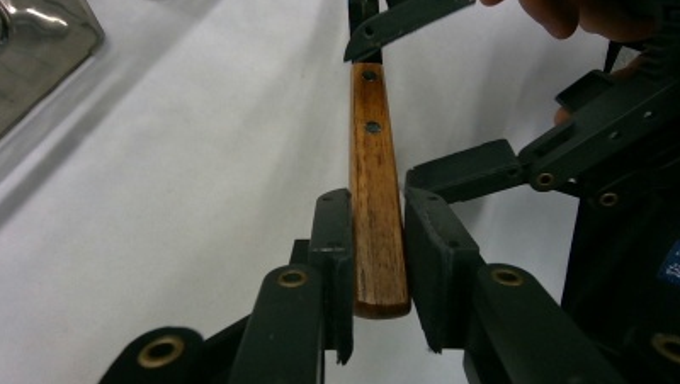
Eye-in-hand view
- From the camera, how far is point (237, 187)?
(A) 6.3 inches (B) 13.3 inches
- A
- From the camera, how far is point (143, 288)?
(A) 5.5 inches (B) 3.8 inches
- A
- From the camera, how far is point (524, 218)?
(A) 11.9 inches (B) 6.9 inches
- B
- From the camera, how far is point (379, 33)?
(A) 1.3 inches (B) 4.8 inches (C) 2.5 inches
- B
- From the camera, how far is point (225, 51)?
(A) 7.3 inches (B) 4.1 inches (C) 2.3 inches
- A
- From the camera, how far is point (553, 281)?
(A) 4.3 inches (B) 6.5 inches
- B
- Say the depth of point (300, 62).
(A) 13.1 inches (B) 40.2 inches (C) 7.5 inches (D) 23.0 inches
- C
